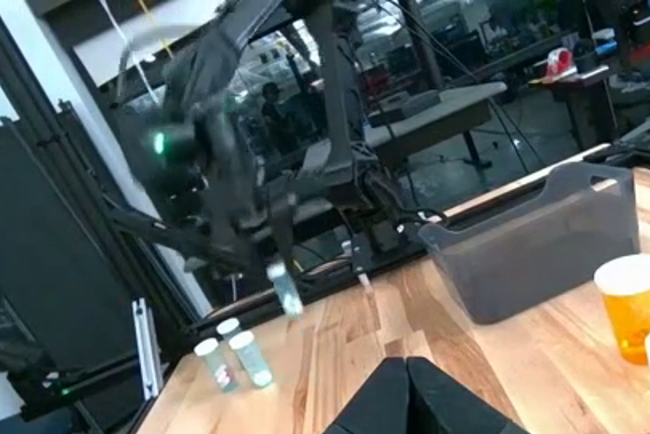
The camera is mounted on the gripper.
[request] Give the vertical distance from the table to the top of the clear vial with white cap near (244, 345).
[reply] 5.9 centimetres
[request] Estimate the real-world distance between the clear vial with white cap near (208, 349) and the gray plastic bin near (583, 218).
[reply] 41.4 centimetres
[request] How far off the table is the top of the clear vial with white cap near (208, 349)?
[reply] 5.9 centimetres
